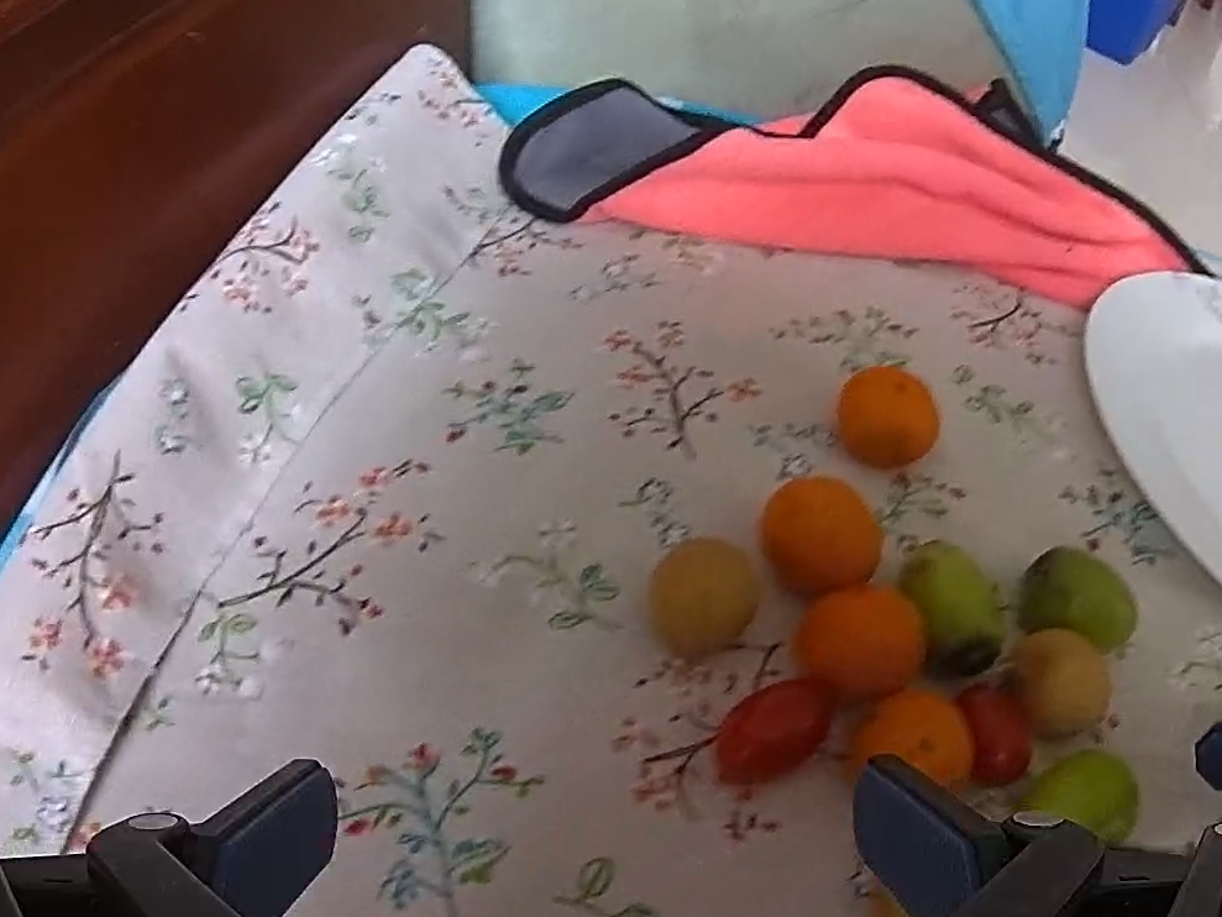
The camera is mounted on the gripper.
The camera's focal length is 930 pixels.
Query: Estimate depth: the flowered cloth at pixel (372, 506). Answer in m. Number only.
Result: 0.261
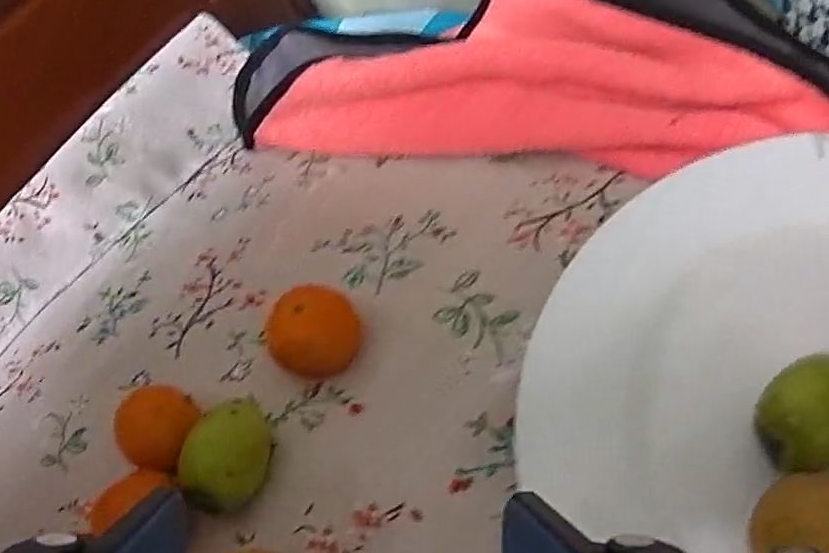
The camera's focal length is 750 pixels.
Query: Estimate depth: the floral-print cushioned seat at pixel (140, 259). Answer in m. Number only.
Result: 0.360
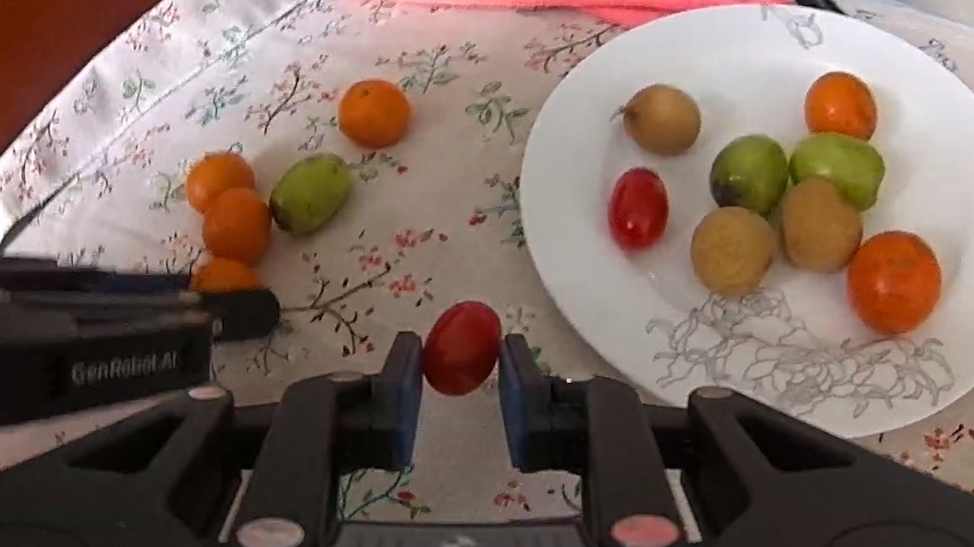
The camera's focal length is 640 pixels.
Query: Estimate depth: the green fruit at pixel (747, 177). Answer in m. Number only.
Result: 0.195
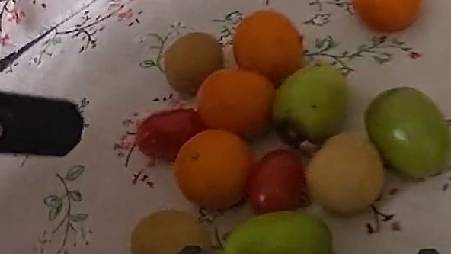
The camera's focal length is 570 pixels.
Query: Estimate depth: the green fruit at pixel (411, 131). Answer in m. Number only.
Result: 0.195
